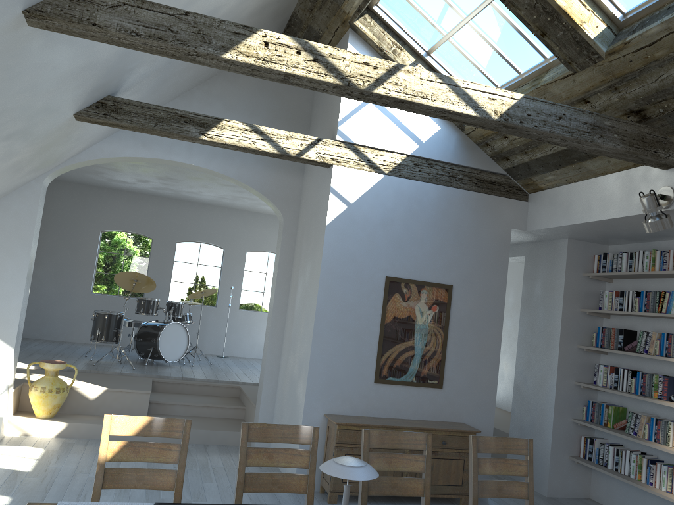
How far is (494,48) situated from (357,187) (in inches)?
69.3

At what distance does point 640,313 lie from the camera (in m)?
5.61

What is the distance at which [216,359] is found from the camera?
424 inches

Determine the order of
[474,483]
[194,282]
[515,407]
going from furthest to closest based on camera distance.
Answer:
[194,282], [515,407], [474,483]

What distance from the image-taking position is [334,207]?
18.5 ft

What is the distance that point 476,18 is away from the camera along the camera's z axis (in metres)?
5.05

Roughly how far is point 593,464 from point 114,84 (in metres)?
5.87

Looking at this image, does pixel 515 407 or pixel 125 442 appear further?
pixel 515 407

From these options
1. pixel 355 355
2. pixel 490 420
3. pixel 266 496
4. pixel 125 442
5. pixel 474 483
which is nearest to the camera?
pixel 125 442

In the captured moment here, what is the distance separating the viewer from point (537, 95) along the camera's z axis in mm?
4912

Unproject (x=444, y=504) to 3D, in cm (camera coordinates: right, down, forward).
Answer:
(101, 238, 550)

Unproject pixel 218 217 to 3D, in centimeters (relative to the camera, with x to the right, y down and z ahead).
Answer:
(-238, -70, 1168)

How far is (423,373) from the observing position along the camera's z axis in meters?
5.82

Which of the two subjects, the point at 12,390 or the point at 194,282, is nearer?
the point at 12,390

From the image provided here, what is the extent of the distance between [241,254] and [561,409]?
721 cm

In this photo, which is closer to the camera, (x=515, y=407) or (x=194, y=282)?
(x=515, y=407)

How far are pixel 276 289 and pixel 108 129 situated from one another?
8.12 ft

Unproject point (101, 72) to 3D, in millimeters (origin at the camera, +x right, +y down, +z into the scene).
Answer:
(-1842, -1409, 4570)

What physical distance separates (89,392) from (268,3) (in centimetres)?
472

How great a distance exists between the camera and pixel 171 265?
37.3ft

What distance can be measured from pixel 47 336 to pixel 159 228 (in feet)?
9.22

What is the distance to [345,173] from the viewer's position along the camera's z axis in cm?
570

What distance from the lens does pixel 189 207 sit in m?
11.5
